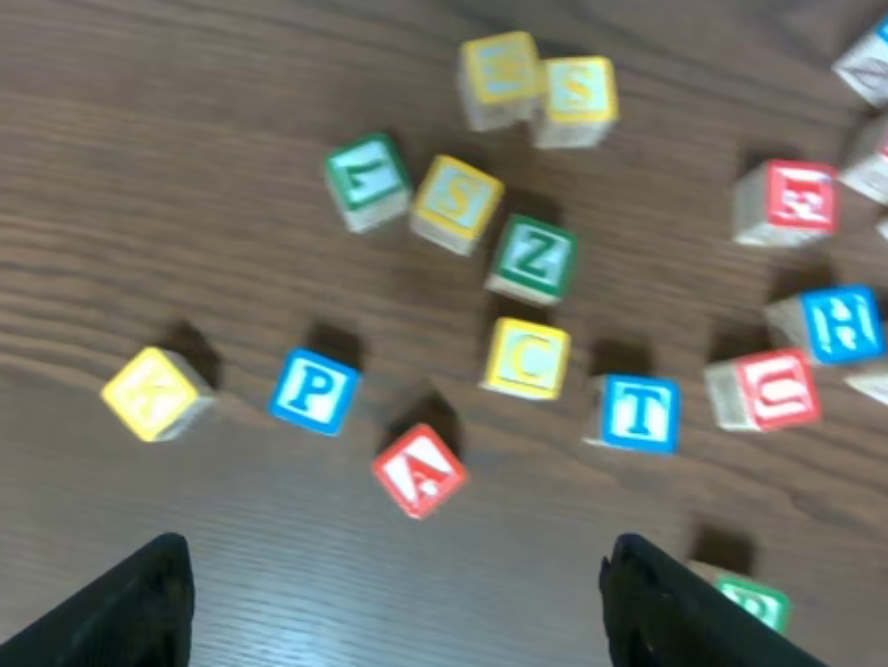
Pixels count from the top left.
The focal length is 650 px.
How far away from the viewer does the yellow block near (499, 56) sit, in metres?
0.291 metres, roughly.
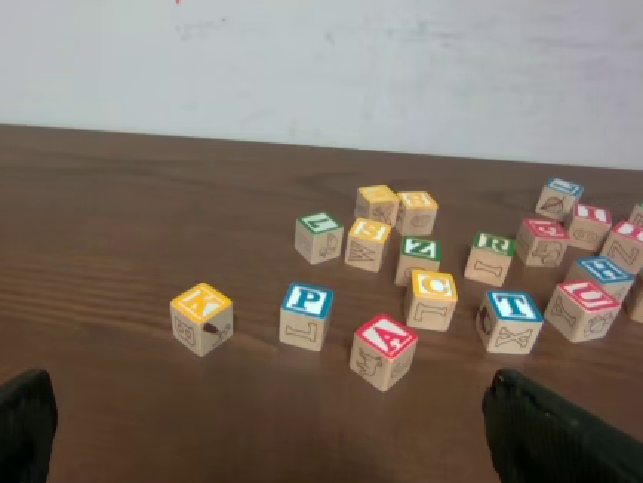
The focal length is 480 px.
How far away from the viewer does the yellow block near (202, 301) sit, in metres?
0.317 metres, roughly.
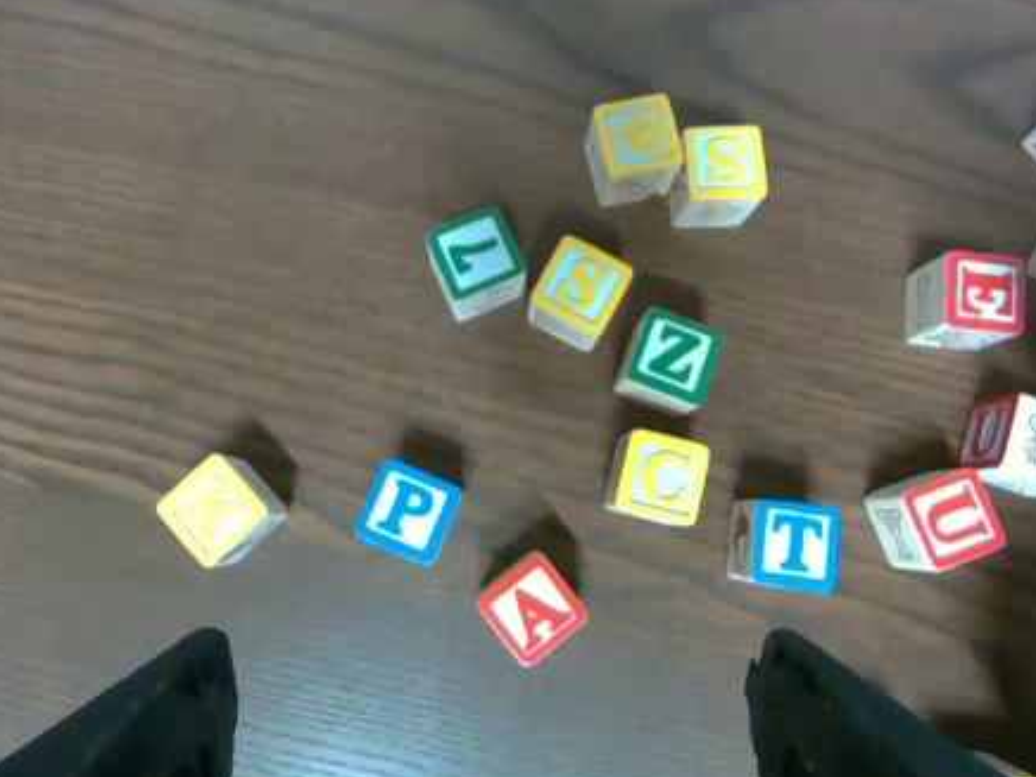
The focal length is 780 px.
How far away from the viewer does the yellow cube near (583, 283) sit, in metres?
0.290 metres, roughly.
